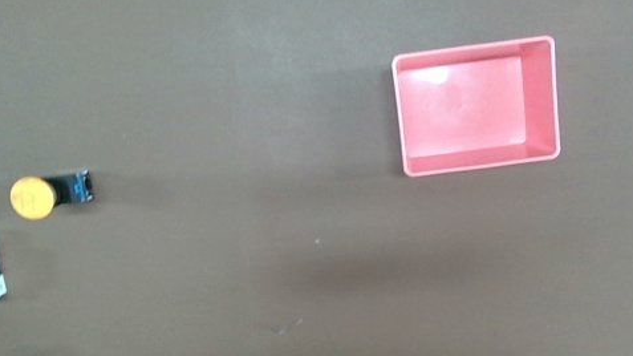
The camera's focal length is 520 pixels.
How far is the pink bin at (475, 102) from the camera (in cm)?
49.7
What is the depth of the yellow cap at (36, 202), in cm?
46.2
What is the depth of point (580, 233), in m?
0.556
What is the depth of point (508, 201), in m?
0.548
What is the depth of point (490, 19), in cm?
51.0
